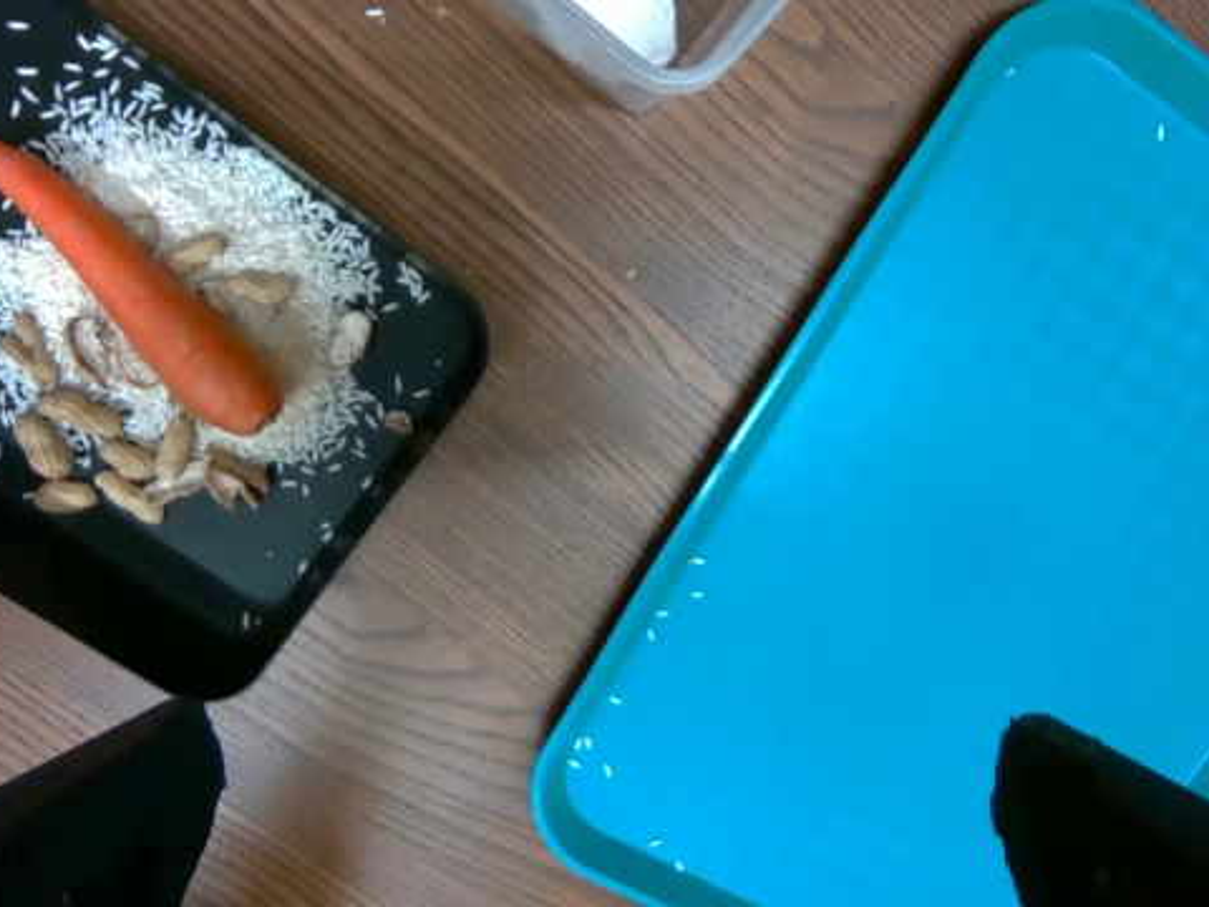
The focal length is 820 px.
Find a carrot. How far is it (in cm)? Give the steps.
Location: (185, 338)
Opposite edges: (17, 150), (262, 427)
Span in pixels = sqrt((262 - 17)^2 + (427 - 150)^2) = 370 px
True span ≈ 12.8 cm
Distance from the camera = focal length * true span / span in pixels = 820 * 12.8 / 370 = 28.4 cm
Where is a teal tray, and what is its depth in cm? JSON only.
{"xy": [1051, 505], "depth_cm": 35.2}
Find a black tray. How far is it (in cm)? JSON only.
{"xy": [185, 595], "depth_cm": 32.8}
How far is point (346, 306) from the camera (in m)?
0.307
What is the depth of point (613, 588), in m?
0.347
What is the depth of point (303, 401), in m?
0.313
